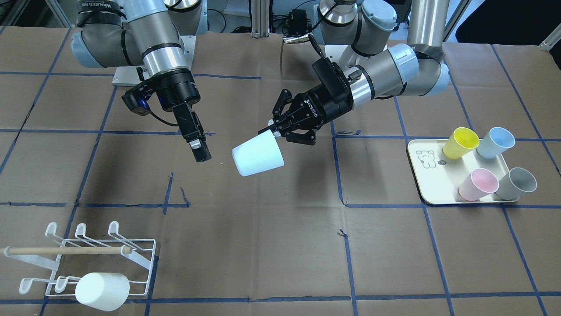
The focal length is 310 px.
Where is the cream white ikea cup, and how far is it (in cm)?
(104, 291), 58.9 cm
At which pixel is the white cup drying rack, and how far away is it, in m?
(77, 256), 0.765 m
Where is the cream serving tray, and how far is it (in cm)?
(440, 177), 92.3 cm
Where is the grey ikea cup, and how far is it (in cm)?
(518, 181), 88.0 cm
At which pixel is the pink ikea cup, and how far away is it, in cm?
(481, 182), 87.7 cm
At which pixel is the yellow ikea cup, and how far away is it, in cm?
(462, 140), 94.4 cm
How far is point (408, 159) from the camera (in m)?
0.947
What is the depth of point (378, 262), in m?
0.795
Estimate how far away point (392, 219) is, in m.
0.856
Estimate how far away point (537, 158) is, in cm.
98.0
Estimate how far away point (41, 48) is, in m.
1.115
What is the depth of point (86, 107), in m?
0.990
